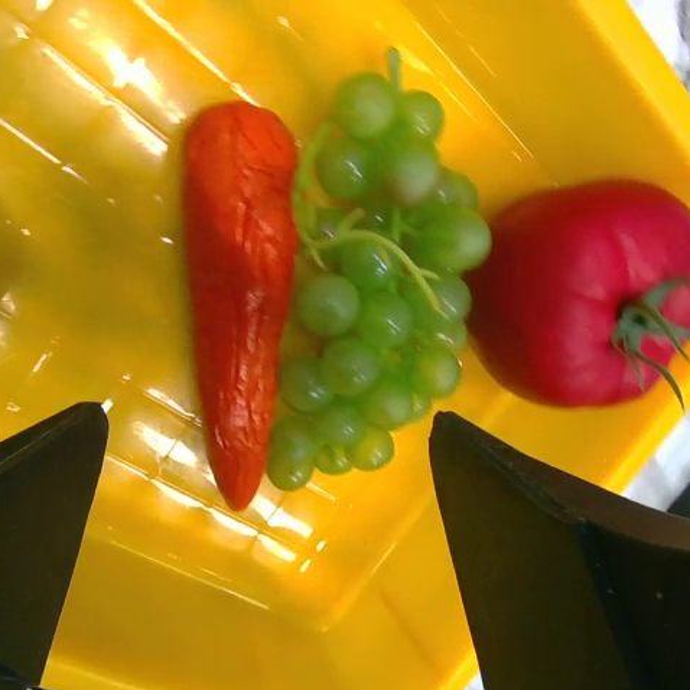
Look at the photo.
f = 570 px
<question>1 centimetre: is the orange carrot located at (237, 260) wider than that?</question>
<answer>Yes</answer>
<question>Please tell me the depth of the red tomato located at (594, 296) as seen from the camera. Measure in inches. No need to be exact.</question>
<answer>Around 7 inches.</answer>
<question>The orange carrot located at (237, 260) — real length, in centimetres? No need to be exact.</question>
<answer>Approximately 14 centimetres.</answer>
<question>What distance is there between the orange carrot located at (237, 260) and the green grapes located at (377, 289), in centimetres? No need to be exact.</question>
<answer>Somewhere around 4 centimetres.</answer>
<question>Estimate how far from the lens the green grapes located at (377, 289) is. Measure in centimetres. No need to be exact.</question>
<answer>The camera is 17 centimetres from the green grapes located at (377, 289).</answer>
